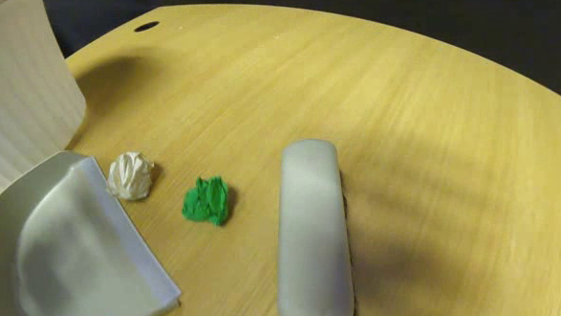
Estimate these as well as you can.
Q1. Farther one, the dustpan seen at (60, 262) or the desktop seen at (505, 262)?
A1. dustpan

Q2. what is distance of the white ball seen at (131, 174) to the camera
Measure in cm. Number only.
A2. 19.7

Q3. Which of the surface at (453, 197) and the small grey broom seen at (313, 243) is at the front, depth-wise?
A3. small grey broom seen at (313, 243)

